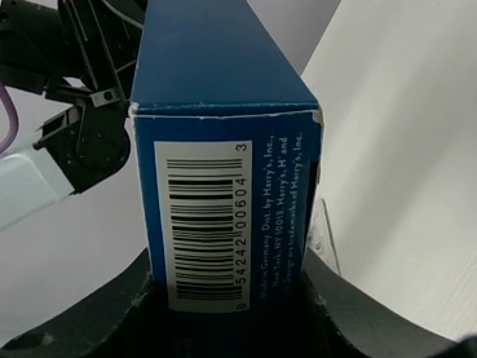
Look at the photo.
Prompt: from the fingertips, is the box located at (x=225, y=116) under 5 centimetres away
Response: No

